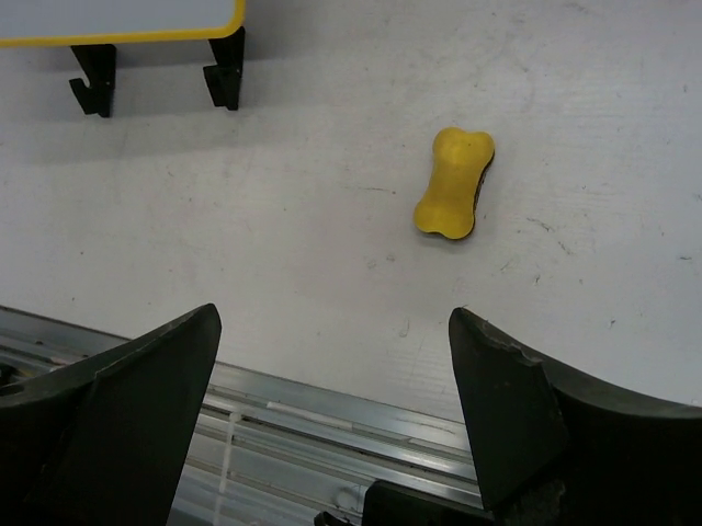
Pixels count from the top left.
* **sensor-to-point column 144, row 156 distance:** 40.1 cm
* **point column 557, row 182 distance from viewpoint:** 28.1 cm
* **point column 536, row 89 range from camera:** 28.6 cm
